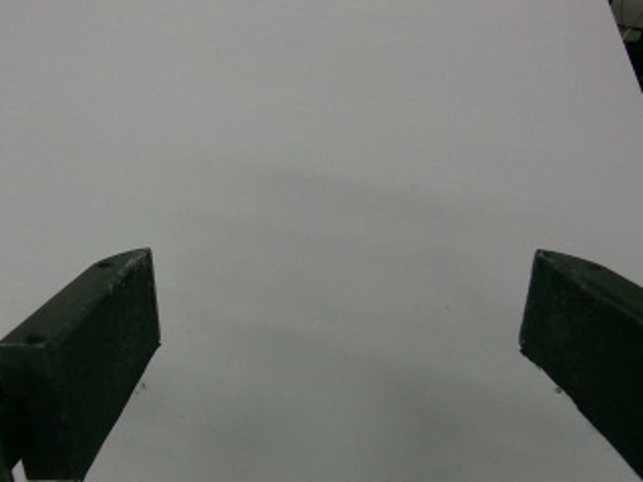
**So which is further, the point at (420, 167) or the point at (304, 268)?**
the point at (420, 167)

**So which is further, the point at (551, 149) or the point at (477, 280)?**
the point at (551, 149)

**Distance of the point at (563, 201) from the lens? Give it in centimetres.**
17.6 centimetres

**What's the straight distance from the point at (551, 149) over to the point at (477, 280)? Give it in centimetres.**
8.2 centimetres

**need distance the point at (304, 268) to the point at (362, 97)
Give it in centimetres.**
9.6 centimetres

